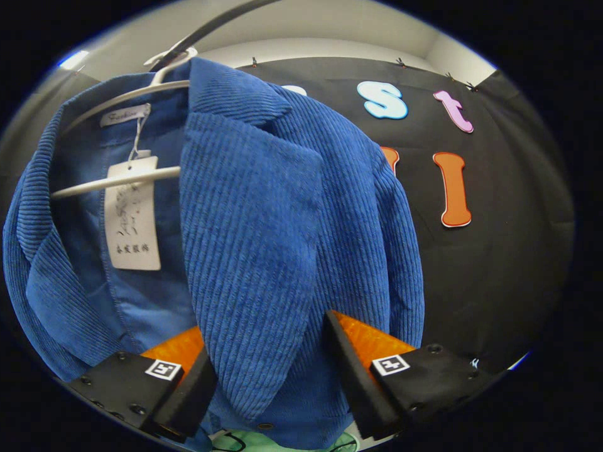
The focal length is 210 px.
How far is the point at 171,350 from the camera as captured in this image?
0.232ft

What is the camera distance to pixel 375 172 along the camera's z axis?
0.500 ft

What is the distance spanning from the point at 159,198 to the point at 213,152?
7.2cm

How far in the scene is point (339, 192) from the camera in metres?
0.133

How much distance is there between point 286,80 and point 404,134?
58.4 centimetres

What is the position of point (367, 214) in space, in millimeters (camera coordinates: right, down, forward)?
(46, -9, 133)

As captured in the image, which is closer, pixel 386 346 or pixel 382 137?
pixel 386 346

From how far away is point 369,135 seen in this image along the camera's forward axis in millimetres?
659

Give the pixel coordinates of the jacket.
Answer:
[259, 238]

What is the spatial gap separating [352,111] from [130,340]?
3.059ft

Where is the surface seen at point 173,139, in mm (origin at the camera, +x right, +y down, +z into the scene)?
(-102, -83, 126)

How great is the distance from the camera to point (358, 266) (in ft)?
0.434

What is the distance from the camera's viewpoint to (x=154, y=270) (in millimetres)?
121

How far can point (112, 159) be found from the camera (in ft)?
0.342

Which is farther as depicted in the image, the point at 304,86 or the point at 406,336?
the point at 304,86

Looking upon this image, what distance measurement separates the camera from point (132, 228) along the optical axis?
4.16 inches

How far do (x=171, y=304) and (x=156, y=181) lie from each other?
0.111 meters

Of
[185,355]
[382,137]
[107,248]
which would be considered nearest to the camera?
[185,355]
